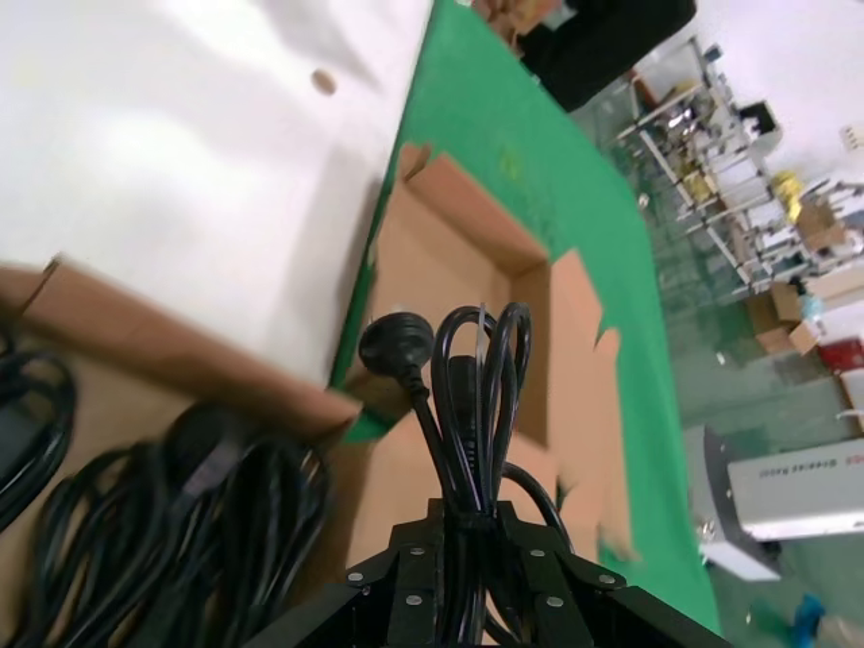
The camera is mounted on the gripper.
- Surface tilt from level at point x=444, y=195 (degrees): 86
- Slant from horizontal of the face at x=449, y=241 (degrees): 3
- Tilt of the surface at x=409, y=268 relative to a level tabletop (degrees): 2
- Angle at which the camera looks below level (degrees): 39
